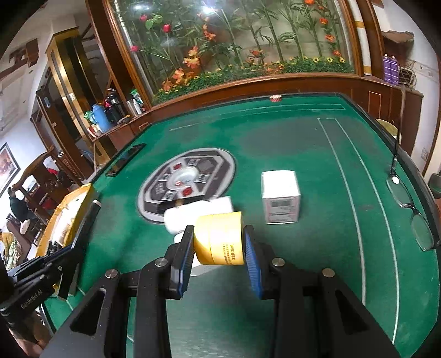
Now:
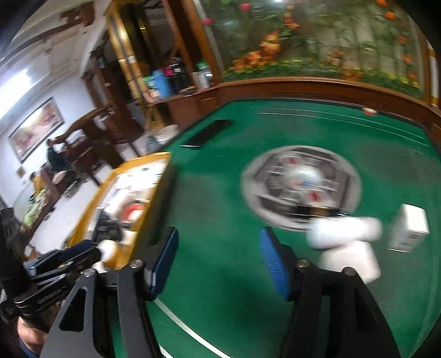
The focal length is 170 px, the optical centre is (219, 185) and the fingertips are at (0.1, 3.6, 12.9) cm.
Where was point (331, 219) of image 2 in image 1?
[181, 206]
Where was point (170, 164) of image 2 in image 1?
[92, 193]
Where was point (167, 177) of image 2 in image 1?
[89, 203]
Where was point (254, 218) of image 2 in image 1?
[140, 220]
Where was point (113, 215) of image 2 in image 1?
[58, 240]
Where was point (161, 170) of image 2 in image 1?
[83, 199]
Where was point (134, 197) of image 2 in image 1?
[70, 224]
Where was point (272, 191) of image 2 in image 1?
[156, 196]
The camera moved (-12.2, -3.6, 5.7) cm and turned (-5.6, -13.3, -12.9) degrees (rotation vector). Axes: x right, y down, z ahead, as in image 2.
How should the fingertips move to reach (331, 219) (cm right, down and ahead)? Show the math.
Same point in image 1: (181, 206)
Lens distortion: too large to triangulate
Estimated depth ≈ 14.8 cm
Right of the camera ≈ 11.8 cm
Down from the camera ≈ 3.5 cm
From the fingertips = (right, down, depth) − fingertips = (11.8, 3.5, 14.8) − (0.1, 3.6, 12.9) = (11.7, -0.1, 1.9) cm
Between the fingers? no
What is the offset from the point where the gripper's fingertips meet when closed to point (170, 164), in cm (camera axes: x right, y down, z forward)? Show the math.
Same point in image 1: (92, 193)
Lens distortion: too large to triangulate
Estimated depth ≈ 34.1 cm
Right of the camera ≈ -10.2 cm
Down from the camera ≈ -4.3 cm
From the fingertips = (right, down, depth) − fingertips = (-10.2, -4.3, 34.1) − (0.1, 3.6, 12.9) = (-10.3, -7.9, 21.2) cm
Between the fingers? no
